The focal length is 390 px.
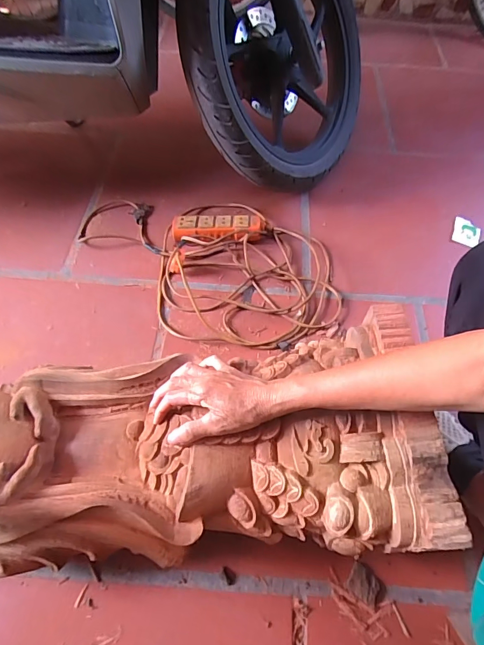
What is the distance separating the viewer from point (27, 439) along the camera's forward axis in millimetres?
475

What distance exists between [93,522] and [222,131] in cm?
67.4

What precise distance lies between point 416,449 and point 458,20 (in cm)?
198.8

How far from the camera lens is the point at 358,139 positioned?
1116 millimetres

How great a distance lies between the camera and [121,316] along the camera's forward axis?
765 millimetres

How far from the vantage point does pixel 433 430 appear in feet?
1.421

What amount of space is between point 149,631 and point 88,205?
841 mm

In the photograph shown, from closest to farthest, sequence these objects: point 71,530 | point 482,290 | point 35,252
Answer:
1. point 482,290
2. point 71,530
3. point 35,252

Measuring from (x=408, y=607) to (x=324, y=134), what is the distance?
38.60 inches

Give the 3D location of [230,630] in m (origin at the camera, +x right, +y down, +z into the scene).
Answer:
(-0.015, 0.410, 0.507)

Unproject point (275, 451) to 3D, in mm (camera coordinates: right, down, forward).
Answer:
(40, 151, 448)

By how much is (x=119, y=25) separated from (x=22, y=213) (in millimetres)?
492

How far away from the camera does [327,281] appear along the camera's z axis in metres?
0.829

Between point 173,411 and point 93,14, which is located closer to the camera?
point 173,411

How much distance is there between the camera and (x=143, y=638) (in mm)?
499

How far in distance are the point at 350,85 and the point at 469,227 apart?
0.478 m

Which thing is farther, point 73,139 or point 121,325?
point 73,139

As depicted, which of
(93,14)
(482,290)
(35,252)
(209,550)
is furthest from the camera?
(35,252)

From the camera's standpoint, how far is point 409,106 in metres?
1.230

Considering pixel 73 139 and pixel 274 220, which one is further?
pixel 73 139

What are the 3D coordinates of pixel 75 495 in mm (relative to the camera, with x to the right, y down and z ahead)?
(-195, 203, 453)

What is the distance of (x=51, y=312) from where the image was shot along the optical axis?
760mm

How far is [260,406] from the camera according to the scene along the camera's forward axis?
1.397 ft
